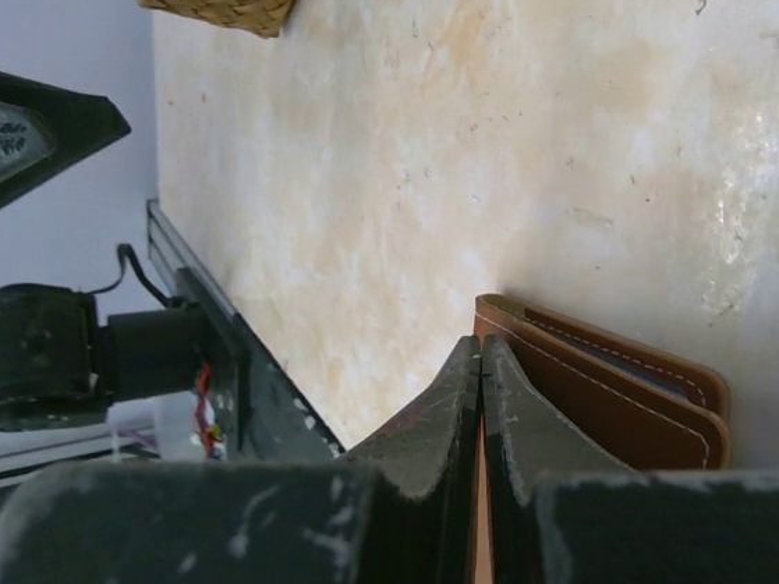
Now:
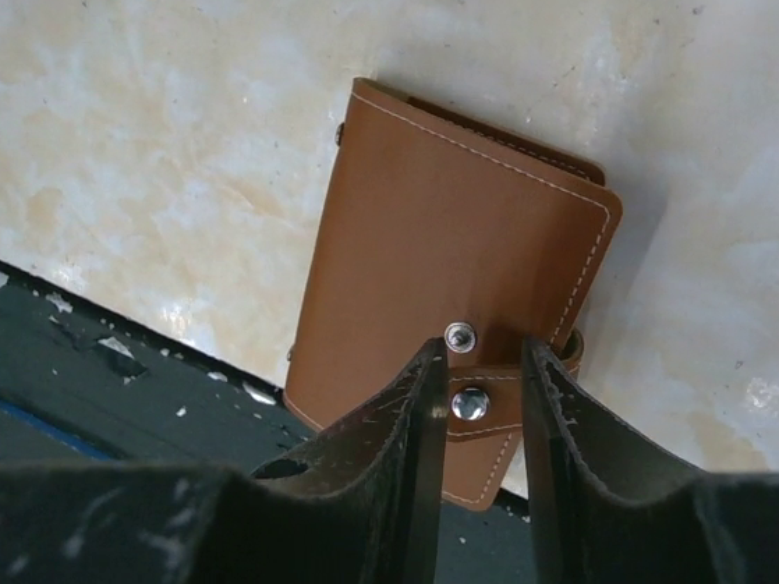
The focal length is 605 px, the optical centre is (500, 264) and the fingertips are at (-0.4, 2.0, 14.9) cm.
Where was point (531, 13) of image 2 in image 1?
[678, 234]
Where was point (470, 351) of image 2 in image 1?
out of view
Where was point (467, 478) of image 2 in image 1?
out of view
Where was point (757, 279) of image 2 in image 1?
out of view
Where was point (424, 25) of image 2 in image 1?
[577, 245]
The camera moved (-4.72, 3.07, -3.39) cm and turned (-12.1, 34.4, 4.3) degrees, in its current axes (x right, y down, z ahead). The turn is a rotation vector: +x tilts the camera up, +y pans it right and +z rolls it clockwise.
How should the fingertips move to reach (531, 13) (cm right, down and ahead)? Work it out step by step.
Same point in image 1: (678, 234)
Lens distortion: small
Corrected for the turn = (678, 234) rotated by (12.1, -34.4, -4.3) degrees = (294, 98)
Parallax in x = 294 − 531 = -237 px
Pixels from centre = 294 − 500 = -206 px
Depth = (focal length × move right − pixels from centre × move ahead) ÷ parallax = (605 × (-4.72) − (-206) × (-3.39)) ÷ (-237) = (-2855.6 − 698.34) ÷ (-237) = -3553.94 ÷ (-237) = 15.0 cm
Right of the camera = (x − centre x) × depth ÷ focal length = (531 − 500) × 15.0 ÷ 605 = 0.8 cm
Down from the camera = (y − centre y) × depth ÷ focal length = (13 − 264) × 15.0 ÷ 605 = -6.2 cm
From the fingertips = (right, down, depth) − fingertips = (0.8, -6.2, 15.0) − (-0.4, 2.0, 14.9) = (1.2, -8.2, 0.1) cm
Between the fingers? no
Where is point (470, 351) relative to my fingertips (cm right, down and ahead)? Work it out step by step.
Same point in image 1: out of view, so can't triangulate
Depth by eye ≈ 16.3 cm
Right of the camera = (x − centre x) × depth ÷ focal length = (470 − 500) × 16.3 ÷ 605 = -0.8 cm
Down from the camera = (y − centre y) × depth ÷ focal length = (351 − 264) × 16.3 ÷ 605 = 2.3 cm
From the fingertips = (right, down, depth) − fingertips = (-0.8, 2.3, 16.3) − (-0.4, 2.0, 14.9) = (-0.4, 0.3, 1.4) cm
Between the fingers? maybe
